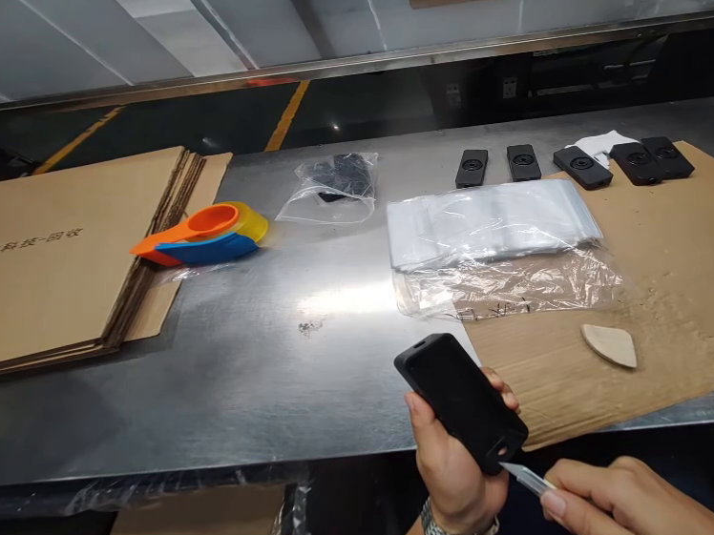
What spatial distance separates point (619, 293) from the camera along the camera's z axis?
0.31 m

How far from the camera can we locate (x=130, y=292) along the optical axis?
59.1 centimetres

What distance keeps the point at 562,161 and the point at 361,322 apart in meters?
0.48

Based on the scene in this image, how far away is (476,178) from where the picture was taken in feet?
1.56

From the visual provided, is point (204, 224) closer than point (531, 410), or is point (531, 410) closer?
point (531, 410)

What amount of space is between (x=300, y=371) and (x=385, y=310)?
0.14 meters

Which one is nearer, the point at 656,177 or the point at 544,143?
the point at 656,177

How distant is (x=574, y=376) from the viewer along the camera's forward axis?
298 mm

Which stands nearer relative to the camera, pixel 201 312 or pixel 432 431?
pixel 432 431

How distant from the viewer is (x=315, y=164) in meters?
0.62

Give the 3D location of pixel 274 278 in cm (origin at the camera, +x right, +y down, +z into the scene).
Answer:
(-11.8, 2.0, 54.0)

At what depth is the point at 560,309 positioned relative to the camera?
1.098 feet

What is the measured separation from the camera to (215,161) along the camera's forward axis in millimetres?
780

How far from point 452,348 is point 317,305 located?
28.0 centimetres

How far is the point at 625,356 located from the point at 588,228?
0.22 metres

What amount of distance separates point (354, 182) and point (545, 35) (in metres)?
0.44

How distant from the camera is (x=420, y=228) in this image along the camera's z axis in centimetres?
44.8

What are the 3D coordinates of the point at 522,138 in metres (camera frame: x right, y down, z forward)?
(0.316, -0.341, 0.509)

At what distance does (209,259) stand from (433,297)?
378 mm

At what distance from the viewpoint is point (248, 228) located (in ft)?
1.88

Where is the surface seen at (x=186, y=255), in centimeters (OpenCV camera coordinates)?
(-25.0, -3.0, 58.5)

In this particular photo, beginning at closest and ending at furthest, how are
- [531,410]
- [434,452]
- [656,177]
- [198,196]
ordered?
[434,452], [531,410], [656,177], [198,196]

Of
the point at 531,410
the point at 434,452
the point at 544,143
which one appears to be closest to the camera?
the point at 434,452
